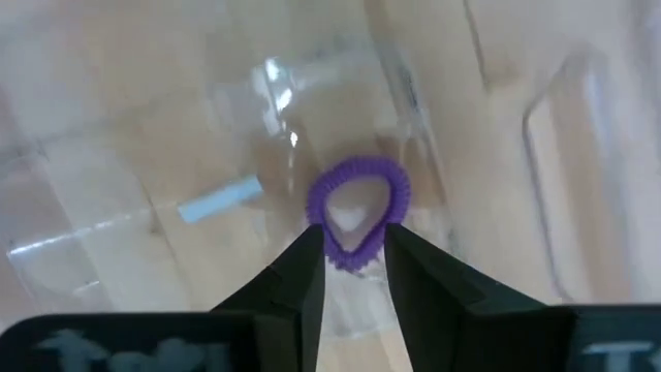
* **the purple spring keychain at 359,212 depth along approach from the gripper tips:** 6cm.
